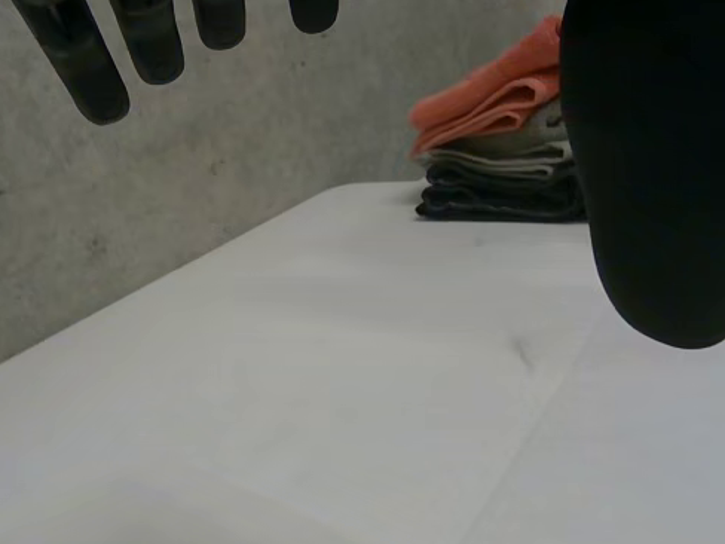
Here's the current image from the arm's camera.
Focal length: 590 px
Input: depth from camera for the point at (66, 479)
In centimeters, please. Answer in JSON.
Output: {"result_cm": 38}
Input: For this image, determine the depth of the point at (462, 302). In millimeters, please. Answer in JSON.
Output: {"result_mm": 491}
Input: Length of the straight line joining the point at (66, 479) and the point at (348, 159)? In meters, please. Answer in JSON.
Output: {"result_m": 0.75}
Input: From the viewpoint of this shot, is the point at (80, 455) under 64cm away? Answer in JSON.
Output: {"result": true}
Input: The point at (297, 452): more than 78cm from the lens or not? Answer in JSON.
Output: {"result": false}
